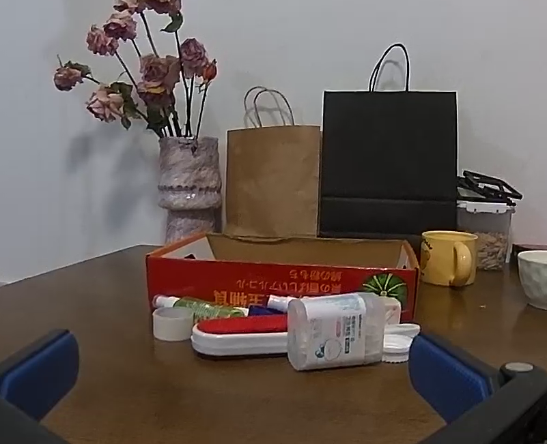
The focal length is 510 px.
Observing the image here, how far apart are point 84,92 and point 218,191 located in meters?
0.467

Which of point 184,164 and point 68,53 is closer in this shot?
point 184,164

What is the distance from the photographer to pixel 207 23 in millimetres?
1084

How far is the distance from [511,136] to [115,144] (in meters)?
0.898

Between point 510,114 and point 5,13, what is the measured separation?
4.427 feet

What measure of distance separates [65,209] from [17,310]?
27.34 inches

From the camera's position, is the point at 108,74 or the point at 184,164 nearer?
the point at 184,164

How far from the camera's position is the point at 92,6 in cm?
115.7

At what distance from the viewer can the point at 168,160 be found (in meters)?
1.011

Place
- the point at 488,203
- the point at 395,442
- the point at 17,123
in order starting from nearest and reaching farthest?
the point at 395,442 < the point at 488,203 < the point at 17,123

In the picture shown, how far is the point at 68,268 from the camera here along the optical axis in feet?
2.819

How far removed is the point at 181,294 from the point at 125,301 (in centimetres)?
10.4

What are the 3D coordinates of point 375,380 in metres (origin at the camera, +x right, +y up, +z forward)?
(0.090, -0.139, 0.426)

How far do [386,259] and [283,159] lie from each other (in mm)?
333

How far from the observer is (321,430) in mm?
340

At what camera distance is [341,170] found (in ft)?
3.076

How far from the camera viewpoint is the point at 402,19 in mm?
972

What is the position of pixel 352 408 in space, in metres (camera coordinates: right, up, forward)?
(0.062, -0.145, 0.376)

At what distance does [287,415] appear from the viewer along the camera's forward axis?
14.44 inches

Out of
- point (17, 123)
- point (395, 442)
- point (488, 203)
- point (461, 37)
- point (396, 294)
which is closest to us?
point (395, 442)

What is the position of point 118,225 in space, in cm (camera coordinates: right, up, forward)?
(-37.7, -0.9, 119.9)

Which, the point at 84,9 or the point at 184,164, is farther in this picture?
the point at 84,9

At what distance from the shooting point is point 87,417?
1.129ft
